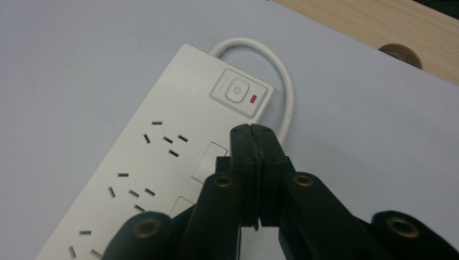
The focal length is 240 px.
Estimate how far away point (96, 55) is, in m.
0.217
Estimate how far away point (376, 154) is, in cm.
19.3
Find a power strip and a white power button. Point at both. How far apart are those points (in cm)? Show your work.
Power strip: pixel (206, 98), depth ≈ 17.9 cm
White power button: pixel (238, 89), depth ≈ 17.8 cm
Offset in the image plane ≈ 2.5 cm
Depth offset = 17.9 - 17.8 = 0.1 cm
Total distance = √(offset in the image plane² + depth offset²) = √(2.5² + 0.1²) = 2.5 cm
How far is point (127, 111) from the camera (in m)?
0.203
